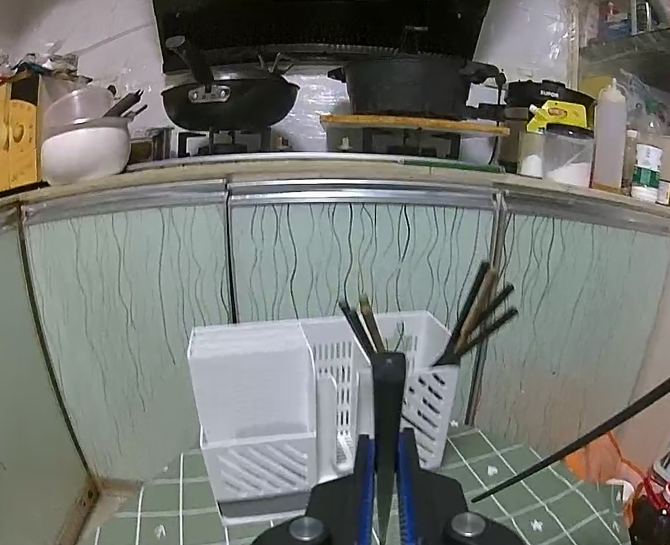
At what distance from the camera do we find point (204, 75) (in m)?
0.714

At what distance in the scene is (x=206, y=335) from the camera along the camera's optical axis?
1.181ft

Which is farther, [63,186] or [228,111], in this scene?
[228,111]

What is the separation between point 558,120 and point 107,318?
1075 mm

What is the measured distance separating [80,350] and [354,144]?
2.515 ft

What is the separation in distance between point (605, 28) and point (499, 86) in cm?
41.2

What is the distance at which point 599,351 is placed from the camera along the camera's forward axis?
0.730 meters

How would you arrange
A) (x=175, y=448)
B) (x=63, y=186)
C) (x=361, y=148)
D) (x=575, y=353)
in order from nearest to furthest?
(x=63, y=186), (x=575, y=353), (x=175, y=448), (x=361, y=148)

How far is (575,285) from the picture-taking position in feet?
2.259

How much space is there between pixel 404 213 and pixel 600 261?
39.2 centimetres

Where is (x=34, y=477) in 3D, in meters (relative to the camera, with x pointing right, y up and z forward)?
(-0.645, -0.376, 0.617)

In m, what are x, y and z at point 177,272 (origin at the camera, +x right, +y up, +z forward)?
(-0.275, 0.007, 0.692)

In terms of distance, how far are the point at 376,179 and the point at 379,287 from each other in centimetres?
18.2

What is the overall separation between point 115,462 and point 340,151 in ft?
2.794

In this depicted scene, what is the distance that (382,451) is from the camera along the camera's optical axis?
104mm

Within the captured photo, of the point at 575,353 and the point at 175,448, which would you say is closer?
the point at 575,353

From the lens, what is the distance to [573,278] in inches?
26.98

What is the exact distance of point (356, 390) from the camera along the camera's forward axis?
0.343 m

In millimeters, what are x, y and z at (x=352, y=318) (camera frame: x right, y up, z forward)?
(12, -32, 287)

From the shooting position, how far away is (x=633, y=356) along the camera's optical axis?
0.740 metres

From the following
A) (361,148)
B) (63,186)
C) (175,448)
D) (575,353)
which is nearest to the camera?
(63,186)

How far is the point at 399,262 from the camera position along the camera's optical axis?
0.692 meters

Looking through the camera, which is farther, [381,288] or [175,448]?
[175,448]
